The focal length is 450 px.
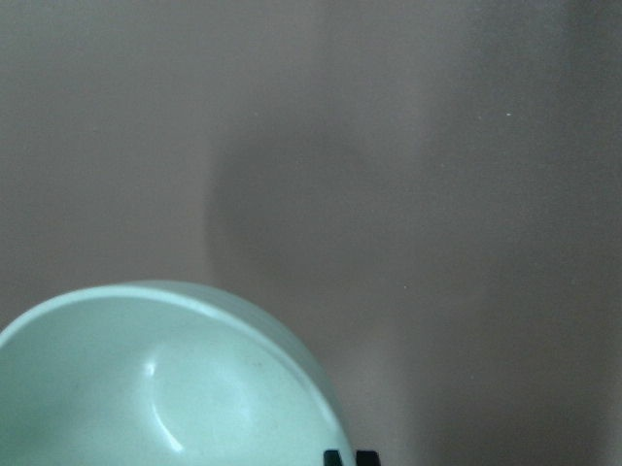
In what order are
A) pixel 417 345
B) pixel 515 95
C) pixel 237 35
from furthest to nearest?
1. pixel 237 35
2. pixel 417 345
3. pixel 515 95

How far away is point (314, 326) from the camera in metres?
0.283

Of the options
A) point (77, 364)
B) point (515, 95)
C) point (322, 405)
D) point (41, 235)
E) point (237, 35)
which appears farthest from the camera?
point (41, 235)

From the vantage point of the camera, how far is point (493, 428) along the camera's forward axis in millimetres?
243

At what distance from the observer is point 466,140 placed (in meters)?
0.237

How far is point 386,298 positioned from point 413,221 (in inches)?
1.88

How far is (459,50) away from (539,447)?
0.211 m

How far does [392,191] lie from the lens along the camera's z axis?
25.5 centimetres

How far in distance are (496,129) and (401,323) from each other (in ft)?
0.385

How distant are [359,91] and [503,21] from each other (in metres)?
0.081

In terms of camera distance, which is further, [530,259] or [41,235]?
[41,235]

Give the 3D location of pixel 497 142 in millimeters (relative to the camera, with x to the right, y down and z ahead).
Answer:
(95, -46, 230)

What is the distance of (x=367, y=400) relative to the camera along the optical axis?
27.2 cm

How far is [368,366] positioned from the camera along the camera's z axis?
0.270 meters

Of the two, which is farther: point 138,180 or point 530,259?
point 138,180

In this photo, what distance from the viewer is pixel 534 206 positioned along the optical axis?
0.740ft

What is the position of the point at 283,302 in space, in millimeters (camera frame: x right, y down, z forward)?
(-19, 46, 291)

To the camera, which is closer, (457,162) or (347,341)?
(457,162)

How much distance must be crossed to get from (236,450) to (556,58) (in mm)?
238

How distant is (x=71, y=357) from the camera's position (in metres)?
0.188

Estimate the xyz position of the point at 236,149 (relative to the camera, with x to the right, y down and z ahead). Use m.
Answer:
(-0.050, -0.055, 0.296)

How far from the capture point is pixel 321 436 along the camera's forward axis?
0.592 ft

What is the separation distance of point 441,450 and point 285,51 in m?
0.253
